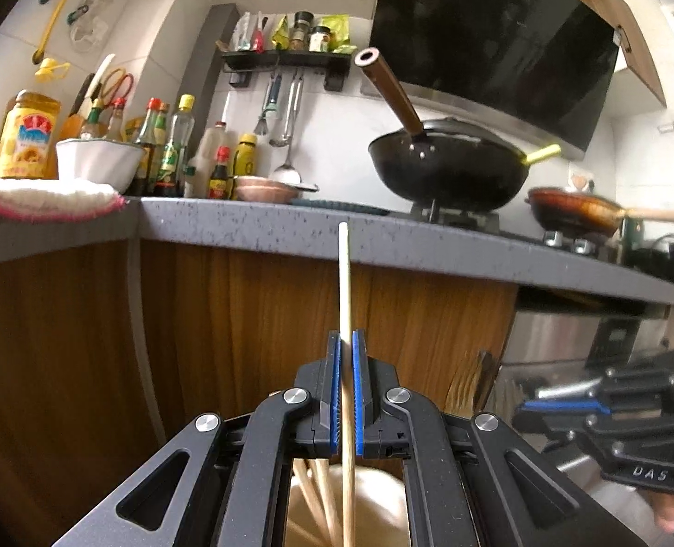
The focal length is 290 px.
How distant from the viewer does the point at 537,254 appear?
261 millimetres

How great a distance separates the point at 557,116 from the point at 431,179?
754mm

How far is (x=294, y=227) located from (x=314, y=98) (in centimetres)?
70.8

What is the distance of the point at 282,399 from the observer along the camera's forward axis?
0.077 metres

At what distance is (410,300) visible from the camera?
298 millimetres

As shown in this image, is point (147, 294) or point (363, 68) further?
point (147, 294)

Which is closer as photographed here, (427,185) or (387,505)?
(387,505)

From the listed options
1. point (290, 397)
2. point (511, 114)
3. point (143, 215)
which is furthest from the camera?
point (511, 114)

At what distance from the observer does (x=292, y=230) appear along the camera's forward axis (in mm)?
256

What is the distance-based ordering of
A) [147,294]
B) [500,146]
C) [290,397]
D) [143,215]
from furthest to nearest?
[500,146] > [147,294] > [143,215] > [290,397]

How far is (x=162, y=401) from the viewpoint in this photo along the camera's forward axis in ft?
1.068

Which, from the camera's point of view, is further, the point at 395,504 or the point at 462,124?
the point at 462,124

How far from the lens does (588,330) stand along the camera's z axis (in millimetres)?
313

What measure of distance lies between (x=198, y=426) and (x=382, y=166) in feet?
1.810

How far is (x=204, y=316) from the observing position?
0.301m

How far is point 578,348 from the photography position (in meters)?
0.318

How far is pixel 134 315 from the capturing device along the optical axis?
294mm

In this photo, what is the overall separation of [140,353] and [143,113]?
0.622 metres

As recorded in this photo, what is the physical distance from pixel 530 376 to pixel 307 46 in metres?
0.948

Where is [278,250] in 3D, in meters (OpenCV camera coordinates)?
(-0.054, -0.021, 0.259)

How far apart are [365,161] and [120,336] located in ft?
2.516

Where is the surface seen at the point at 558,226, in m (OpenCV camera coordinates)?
(0.587, -0.124, 0.585)

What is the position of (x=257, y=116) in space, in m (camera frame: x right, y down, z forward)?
(-0.250, -0.488, 0.767)
